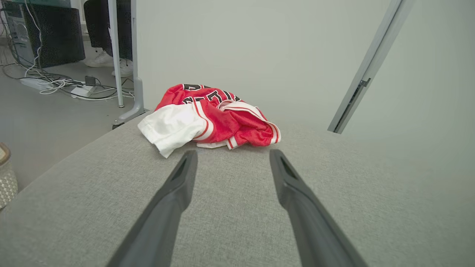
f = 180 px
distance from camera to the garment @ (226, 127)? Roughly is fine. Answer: 29 centimeters
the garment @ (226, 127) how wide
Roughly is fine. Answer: 21 centimeters
